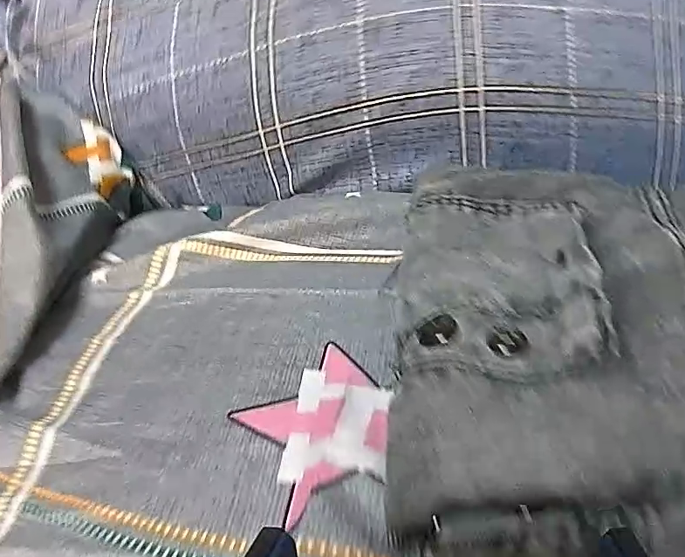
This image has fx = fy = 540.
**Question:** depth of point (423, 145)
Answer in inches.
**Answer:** roughly 15.4 inches

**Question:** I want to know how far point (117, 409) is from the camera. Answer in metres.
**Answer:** roughly 0.241 metres

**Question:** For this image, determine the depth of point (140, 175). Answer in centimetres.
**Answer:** roughly 44.7 centimetres

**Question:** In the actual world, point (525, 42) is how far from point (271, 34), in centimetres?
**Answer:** roughly 18.7 centimetres

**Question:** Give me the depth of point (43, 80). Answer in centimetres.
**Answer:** roughly 43.1 centimetres

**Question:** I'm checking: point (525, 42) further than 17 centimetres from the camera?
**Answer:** yep

